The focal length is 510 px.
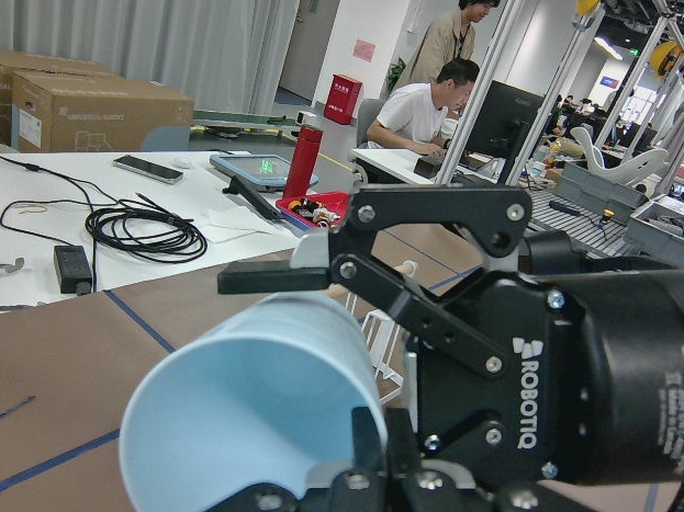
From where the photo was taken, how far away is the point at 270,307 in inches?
7.16

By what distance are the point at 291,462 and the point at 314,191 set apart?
1.436 meters

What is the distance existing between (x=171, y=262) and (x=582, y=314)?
3.029ft

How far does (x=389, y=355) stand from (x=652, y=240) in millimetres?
1534

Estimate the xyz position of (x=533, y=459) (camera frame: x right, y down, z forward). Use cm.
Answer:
(6.7, 7.1, 17.7)

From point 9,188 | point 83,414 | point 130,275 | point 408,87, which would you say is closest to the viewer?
point 83,414

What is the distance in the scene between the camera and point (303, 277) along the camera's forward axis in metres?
0.167

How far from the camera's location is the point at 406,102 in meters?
2.700

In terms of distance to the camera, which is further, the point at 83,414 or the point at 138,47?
the point at 138,47

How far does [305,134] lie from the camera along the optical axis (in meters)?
1.362

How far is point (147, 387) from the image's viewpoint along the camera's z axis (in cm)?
15.7

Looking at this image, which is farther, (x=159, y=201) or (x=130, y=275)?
(x=159, y=201)

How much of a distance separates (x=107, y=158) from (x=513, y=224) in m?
1.376

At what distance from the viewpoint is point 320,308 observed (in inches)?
7.63

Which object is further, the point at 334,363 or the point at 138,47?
the point at 138,47

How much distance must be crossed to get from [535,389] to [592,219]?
2.182 m

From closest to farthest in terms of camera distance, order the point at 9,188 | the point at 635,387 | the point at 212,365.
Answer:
the point at 635,387, the point at 212,365, the point at 9,188

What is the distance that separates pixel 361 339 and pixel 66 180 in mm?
1175

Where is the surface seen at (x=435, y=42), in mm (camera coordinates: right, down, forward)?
(520, -1193, 2831)

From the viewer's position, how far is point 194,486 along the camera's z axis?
16.8cm

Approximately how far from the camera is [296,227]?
128.4cm

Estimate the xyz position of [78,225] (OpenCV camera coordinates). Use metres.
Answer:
(-0.519, -0.061, 1.010)

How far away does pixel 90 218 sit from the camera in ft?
3.334
